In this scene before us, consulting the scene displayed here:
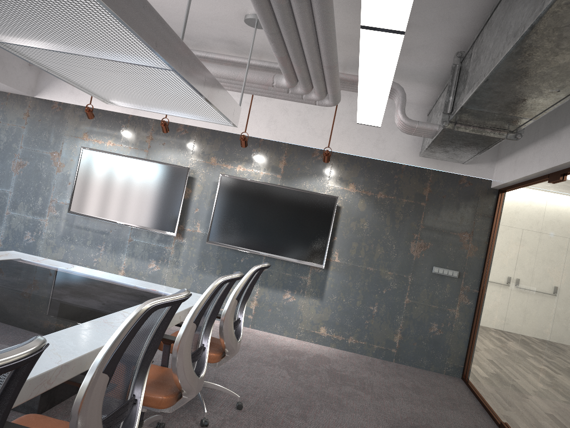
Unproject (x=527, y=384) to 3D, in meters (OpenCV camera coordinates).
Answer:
(2.09, 1.47, 4.26)

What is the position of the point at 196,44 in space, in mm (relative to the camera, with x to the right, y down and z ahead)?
(-1049, -2015, 5869)

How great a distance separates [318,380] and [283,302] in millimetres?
1722

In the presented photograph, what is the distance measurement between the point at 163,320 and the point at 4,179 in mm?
6369

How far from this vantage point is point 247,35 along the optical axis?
206 inches

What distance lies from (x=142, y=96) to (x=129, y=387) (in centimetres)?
285

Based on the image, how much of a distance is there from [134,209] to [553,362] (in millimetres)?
5237

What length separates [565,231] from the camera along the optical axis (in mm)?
4109

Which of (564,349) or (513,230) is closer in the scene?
(564,349)

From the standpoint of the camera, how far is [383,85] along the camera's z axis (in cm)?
307

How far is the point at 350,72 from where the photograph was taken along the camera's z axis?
5.76 m

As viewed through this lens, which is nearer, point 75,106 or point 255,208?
point 255,208

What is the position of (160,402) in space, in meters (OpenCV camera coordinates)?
(-0.66, 0.99, 2.60)

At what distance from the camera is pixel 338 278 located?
21.3ft

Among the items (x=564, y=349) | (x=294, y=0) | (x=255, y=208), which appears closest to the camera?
(x=294, y=0)

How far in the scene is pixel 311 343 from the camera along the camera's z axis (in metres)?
6.48

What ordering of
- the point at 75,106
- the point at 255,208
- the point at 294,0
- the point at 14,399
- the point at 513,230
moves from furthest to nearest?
1. the point at 75,106
2. the point at 255,208
3. the point at 513,230
4. the point at 294,0
5. the point at 14,399

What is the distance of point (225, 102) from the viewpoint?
13.9ft

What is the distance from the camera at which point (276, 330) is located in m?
6.58

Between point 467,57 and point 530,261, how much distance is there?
2.06 m

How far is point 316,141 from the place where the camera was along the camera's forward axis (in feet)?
21.7

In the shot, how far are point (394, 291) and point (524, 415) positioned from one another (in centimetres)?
240
